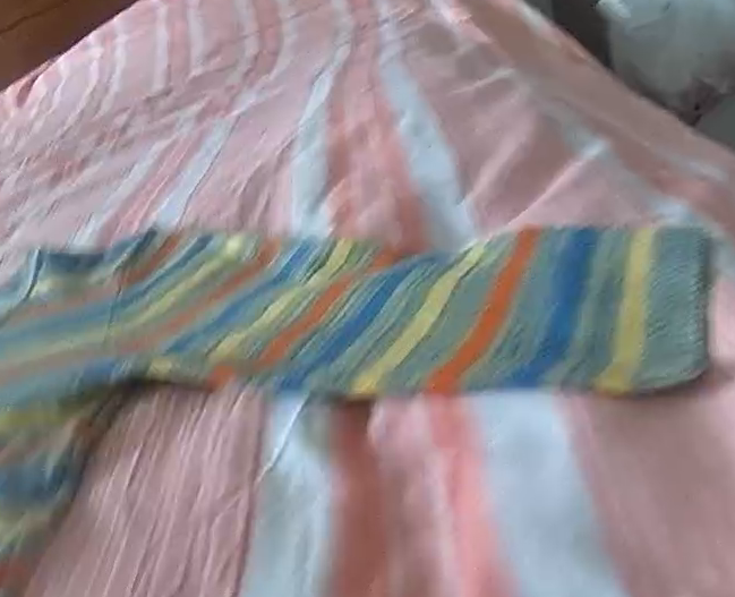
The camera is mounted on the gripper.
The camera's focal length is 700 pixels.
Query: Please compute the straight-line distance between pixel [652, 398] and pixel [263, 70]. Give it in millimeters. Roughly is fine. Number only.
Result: 995
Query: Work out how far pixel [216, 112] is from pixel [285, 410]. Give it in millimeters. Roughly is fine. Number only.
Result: 669
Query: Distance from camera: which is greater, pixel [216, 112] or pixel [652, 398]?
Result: pixel [216, 112]
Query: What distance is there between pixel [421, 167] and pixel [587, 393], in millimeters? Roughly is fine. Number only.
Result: 243
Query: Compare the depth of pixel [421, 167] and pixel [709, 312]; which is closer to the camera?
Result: pixel [709, 312]
